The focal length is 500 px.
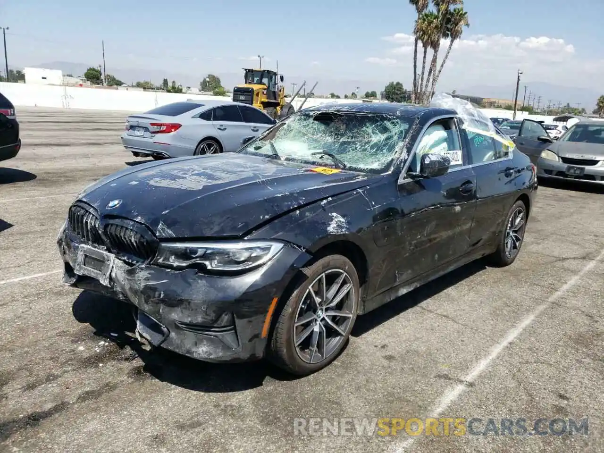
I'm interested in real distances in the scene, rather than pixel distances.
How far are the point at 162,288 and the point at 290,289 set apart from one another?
716 mm

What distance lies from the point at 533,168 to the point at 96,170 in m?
8.61

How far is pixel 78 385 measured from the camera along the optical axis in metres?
2.96

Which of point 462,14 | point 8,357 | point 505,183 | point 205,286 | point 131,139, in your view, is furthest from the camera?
point 462,14

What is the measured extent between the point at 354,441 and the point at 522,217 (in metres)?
4.06

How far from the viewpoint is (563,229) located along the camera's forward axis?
7.77 meters

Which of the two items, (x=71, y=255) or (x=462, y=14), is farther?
(x=462, y=14)

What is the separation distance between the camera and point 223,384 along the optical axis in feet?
10.1

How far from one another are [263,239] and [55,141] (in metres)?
15.0

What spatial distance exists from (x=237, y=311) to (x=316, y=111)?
8.57ft

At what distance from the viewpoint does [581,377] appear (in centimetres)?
342

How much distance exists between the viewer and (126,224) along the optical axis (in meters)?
2.96

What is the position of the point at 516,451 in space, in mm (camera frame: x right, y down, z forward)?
(1137, 1192, 2662)

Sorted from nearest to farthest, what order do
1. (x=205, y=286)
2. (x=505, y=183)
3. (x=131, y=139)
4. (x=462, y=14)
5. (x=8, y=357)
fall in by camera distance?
(x=205, y=286), (x=8, y=357), (x=505, y=183), (x=131, y=139), (x=462, y=14)

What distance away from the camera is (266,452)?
2508 millimetres

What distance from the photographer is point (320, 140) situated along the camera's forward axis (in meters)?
4.36

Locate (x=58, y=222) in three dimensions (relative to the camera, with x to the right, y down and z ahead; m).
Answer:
(-3.10, -0.05, 6.40)

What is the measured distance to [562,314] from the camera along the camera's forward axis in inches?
177

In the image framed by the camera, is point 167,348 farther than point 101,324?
No

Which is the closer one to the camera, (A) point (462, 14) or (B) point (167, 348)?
(B) point (167, 348)

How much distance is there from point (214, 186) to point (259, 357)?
1139mm

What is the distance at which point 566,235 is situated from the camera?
24.2 ft

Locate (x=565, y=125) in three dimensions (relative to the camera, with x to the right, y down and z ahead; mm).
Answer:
(13973, -5376, 26734)
